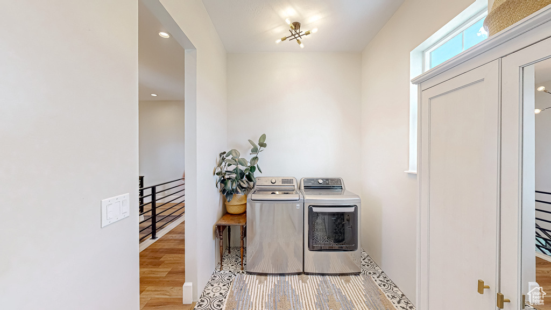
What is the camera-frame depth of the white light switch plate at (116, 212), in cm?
88.0
